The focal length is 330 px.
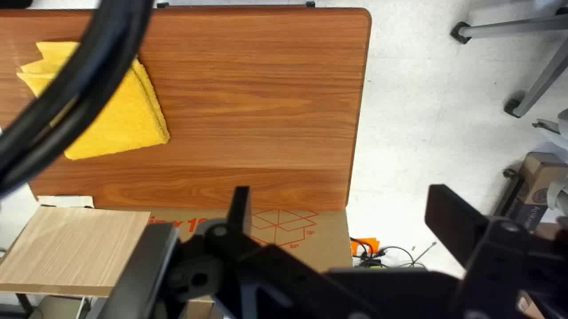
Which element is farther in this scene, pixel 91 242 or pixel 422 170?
pixel 422 170

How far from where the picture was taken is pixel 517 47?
1.151 meters

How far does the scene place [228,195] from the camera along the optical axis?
604 millimetres

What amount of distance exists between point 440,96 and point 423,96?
6.8cm

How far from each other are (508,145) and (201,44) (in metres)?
1.385

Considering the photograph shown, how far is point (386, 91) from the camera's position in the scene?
1.258m

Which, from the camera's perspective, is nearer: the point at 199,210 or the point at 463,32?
the point at 199,210

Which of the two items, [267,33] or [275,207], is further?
[275,207]

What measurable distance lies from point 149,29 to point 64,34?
114 millimetres

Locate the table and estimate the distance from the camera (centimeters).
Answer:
(257,110), 50.9 centimeters

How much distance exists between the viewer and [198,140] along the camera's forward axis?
1.786 ft

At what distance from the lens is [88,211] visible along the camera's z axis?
0.621 meters

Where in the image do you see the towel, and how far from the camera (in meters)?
[127, 119], 0.504 meters

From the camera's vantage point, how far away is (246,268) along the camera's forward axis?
0.090m

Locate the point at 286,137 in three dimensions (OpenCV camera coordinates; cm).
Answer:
(0.1, -3.9, 53.1)

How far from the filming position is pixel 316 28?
1.441ft

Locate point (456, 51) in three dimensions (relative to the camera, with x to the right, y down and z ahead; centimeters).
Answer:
(61.2, -39.4, 116.7)

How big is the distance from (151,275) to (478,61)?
1.377m

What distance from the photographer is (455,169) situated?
4.688ft
